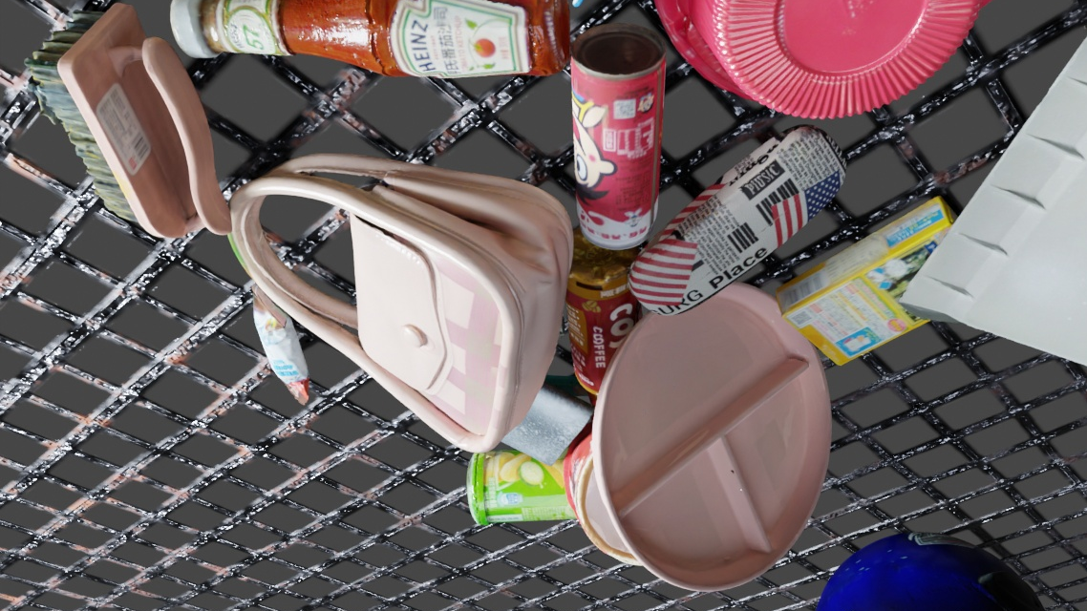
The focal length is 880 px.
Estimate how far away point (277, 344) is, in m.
0.668
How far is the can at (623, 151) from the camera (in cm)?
53.2
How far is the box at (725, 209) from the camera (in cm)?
57.8
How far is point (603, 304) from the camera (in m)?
0.634
